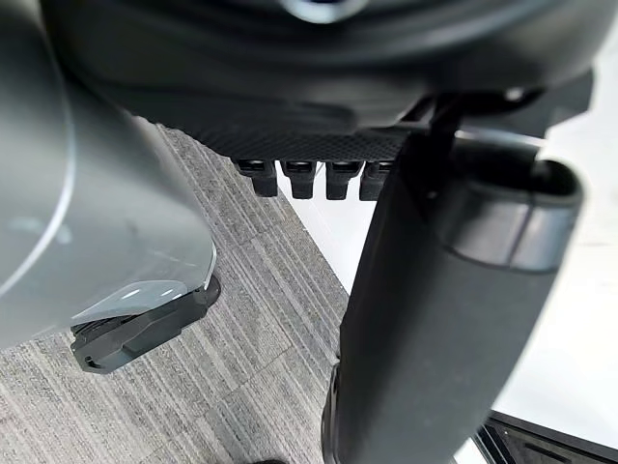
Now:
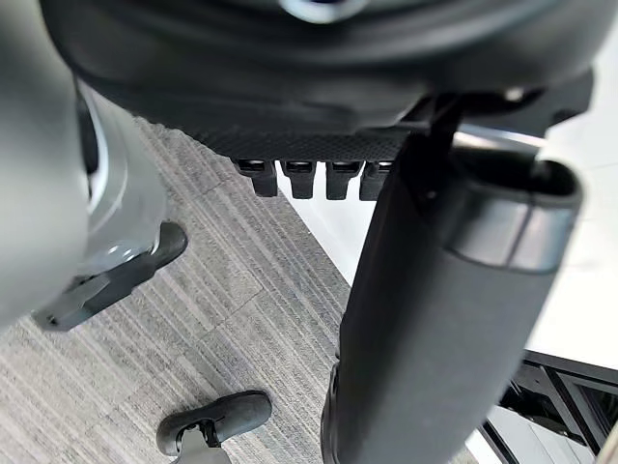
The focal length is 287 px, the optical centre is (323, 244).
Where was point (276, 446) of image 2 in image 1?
out of view
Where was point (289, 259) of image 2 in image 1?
[320, 314]
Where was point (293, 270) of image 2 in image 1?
[323, 326]
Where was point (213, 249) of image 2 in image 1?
[245, 301]
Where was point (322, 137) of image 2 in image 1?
on the gripper
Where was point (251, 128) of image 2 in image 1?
on the gripper
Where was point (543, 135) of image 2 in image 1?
on the gripper
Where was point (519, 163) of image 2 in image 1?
on the gripper
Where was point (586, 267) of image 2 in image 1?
out of view
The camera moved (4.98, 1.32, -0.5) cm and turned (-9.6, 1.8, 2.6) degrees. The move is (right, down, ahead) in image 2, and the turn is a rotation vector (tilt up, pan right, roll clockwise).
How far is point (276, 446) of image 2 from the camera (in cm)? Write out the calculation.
Match in image 1: out of view, so can't triangulate
Estimated depth ≈ 56.5 cm
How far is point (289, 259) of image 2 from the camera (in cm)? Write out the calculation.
Match in image 1: (320, 314)
Lens distortion: small
With the camera's turn undone = (320, 314) rotated by (9.6, -1.8, -2.6) degrees = (313, 265)
Disparity in x = 313 − 289 = 24 px
Pixels from centre = 313 − 323 = -10 px
Depth = (focal length × move right − pixels from centre × move ahead) / disparity = (287 × 4.98 − (-10) × (-0.5)) / 24 = (1429.26 − 5) / 24 = 1424.26 / 24 = 59.3 cm
